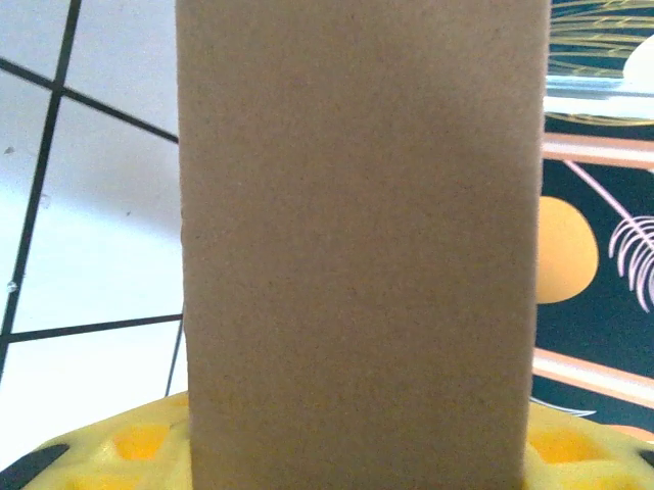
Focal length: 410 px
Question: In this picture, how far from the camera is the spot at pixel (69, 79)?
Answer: 15.5cm

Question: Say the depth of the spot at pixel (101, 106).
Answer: 16.9cm

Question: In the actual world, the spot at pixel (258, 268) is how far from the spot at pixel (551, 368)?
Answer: 71.5cm

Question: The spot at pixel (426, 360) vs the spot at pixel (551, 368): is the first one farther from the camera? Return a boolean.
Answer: false

